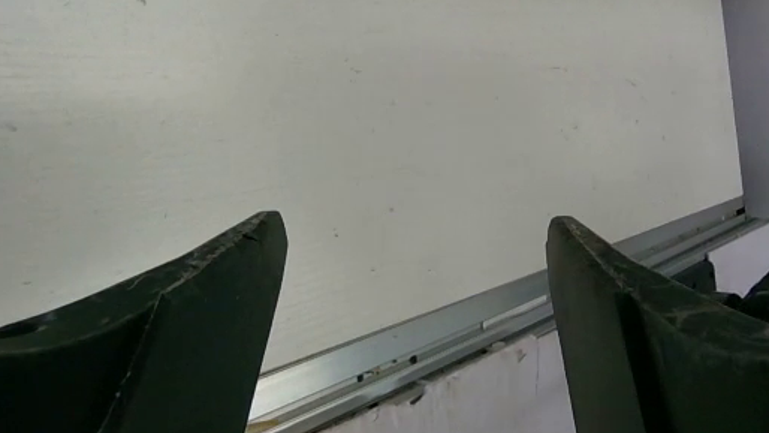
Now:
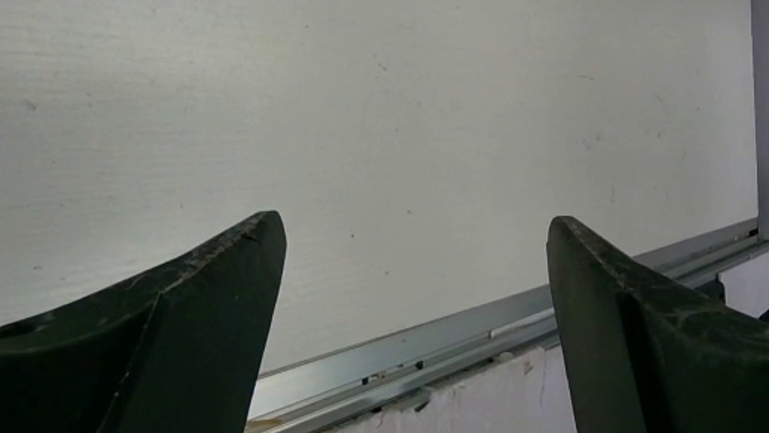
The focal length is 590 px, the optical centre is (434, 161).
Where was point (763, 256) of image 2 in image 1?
[751, 234]
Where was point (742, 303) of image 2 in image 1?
[732, 280]
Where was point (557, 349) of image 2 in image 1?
[550, 338]
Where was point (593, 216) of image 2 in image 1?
[576, 204]
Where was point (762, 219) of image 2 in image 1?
[747, 197]
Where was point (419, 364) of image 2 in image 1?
[413, 359]
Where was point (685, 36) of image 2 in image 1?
[656, 23]
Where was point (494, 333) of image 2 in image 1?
[486, 324]
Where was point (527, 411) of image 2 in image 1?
[524, 398]
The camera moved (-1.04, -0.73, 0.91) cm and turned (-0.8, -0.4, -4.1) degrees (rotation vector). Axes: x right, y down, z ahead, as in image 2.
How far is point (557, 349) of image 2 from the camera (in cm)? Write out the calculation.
In image 1: (550, 338)
Lens distortion: small
With the camera's turn undone = (550, 338) rotated by (0.8, 0.4, 4.1) degrees = (541, 337)
Shift in x = 541 - 557 = -16 px
Pixels from centre = 541 - 434 = 107 px
Depth = (focal length * move right - pixels from centre * move ahead) / shift = (590 * (-1.04) - 107 * 0.91) / (-16) = (-613.6 - 97.37) / (-16) = -710.97 / (-16) = 44.4 cm
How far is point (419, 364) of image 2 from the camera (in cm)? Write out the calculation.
In image 1: (413, 359)
Lens distortion: small
With the camera's turn undone = (413, 359) rotated by (0.8, 0.4, 4.1) degrees = (403, 348)
Shift in x = 403 - 419 = -16 px
Pixels from centre = 403 - 434 = -31 px
Depth = (focal length * move right - pixels from centre * move ahead) / shift = (590 * (-1.04) - (-31) * 0.91) / (-16) = (-613.6 - (-28.21)) / (-16) = -585.39 / (-16) = 36.6 cm
